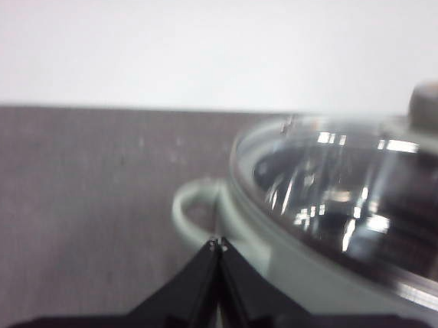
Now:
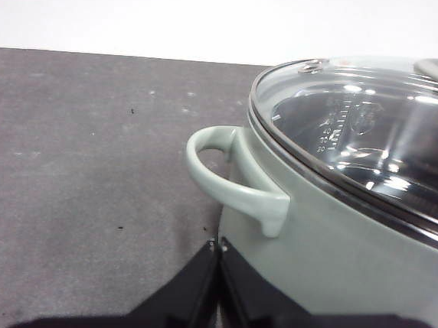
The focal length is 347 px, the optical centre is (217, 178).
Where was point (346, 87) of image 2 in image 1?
[320, 141]
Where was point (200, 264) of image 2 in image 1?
on the gripper
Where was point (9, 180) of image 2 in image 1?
[1, 234]
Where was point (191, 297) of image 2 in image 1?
on the gripper
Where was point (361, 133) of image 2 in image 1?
[338, 177]
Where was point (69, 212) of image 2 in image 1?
[60, 266]
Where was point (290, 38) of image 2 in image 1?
[271, 88]
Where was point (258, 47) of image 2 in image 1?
[241, 97]
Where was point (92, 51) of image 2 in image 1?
[83, 104]
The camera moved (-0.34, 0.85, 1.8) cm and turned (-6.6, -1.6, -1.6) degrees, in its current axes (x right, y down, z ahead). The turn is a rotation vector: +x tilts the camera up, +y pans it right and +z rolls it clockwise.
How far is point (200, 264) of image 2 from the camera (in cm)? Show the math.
In image 1: it moves with the camera, so can't triangulate
Depth by eye ≈ 10.6 cm
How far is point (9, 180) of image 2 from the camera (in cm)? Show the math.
In image 1: (1, 234)
Lens distortion: small
With the camera's turn undone = (1, 234) rotated by (6.6, 1.6, 1.6) degrees = (16, 187)
Parallax in x = 16 - 9 = 7 px, too small to triangulate
Depth by eye ≈ 34.5 cm
